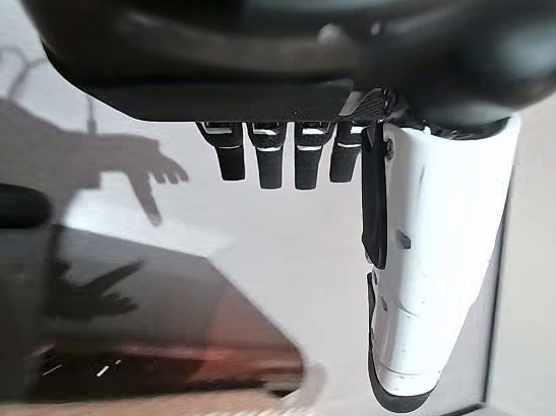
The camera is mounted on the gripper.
### Determine whether pixel (9, 90) is positioned farther from the camera than pixel (299, 325).
no

### Determine whether pixel (266, 256) is positioned farther from the camera than pixel (162, 133).
yes

### Determine whether pixel (287, 232) is positioned farther from the camera than pixel (206, 190).
yes

### Looking at this photo, what's the depth of pixel (238, 231)? Answer in centimeters.
73.2 cm

